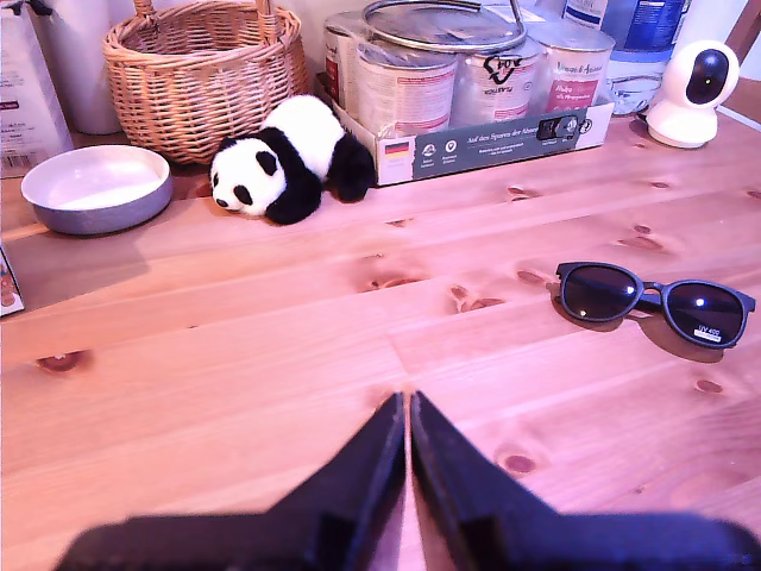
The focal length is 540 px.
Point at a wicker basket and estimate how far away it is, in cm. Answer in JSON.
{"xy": [199, 70], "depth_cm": 49.3}
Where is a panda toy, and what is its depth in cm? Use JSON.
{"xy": [270, 173], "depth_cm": 48.6}
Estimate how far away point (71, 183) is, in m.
0.518
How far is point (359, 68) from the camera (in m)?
0.527
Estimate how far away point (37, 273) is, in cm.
43.4
